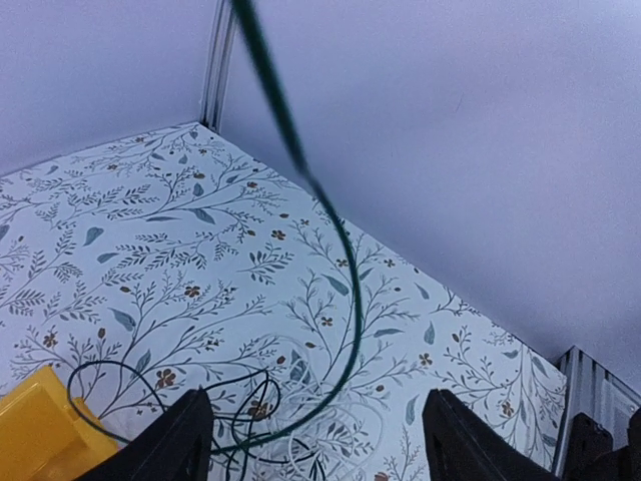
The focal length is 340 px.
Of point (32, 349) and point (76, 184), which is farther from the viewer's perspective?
point (76, 184)

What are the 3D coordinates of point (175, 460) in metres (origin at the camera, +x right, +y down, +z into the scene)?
(-0.035, 0.055, 0.067)

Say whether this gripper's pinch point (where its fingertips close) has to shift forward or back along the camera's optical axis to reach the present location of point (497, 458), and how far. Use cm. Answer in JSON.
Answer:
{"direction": "back", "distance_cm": 3.9}

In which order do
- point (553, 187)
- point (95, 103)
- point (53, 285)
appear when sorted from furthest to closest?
point (95, 103) → point (553, 187) → point (53, 285)

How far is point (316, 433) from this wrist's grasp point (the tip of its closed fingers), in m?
0.16

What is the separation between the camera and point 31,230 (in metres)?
0.28

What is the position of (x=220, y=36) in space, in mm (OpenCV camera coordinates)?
(-171, -353, 519)

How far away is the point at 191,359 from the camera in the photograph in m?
0.24

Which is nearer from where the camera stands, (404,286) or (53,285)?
(53,285)

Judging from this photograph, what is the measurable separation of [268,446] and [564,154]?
15.80 inches

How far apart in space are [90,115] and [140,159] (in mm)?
129

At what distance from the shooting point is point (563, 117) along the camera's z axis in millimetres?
290

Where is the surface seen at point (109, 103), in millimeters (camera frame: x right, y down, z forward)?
(-330, -210, 447)

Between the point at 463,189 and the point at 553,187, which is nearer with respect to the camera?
the point at 553,187

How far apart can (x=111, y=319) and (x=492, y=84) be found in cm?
45.0

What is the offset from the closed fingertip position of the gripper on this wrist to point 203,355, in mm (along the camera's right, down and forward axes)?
(-90, 43, 157)

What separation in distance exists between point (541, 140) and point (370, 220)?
0.27 m

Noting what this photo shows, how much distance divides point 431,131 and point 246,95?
33.5 centimetres

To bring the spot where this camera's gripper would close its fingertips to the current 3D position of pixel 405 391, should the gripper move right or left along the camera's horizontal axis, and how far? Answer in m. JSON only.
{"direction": "right", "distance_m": 0.076}

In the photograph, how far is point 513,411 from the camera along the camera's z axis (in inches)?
10.66

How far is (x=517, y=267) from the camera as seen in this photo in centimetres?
38.7

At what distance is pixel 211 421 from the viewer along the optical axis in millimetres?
94

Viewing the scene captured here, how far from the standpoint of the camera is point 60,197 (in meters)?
0.33

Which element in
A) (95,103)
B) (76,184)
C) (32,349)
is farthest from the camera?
(95,103)

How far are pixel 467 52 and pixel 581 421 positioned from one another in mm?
435

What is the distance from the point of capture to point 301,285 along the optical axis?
33.9 cm

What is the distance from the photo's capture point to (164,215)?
0.36 meters
